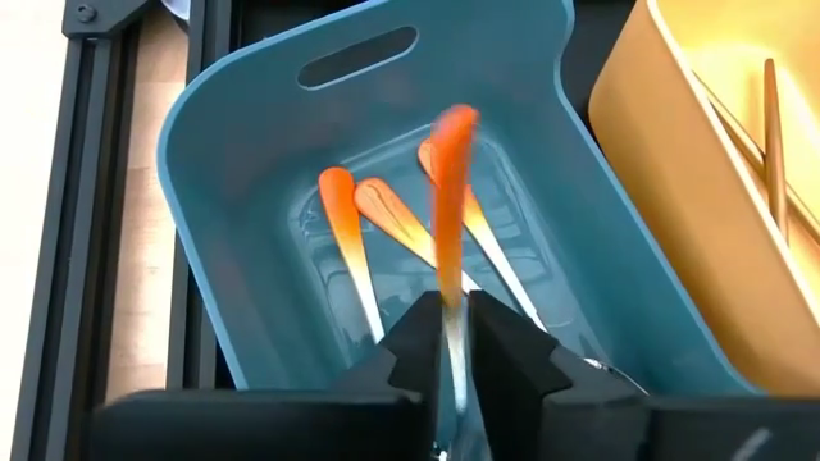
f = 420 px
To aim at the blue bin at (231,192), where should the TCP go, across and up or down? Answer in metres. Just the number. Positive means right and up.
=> (-0.079, 0.017)
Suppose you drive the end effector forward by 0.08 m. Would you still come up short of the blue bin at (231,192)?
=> no
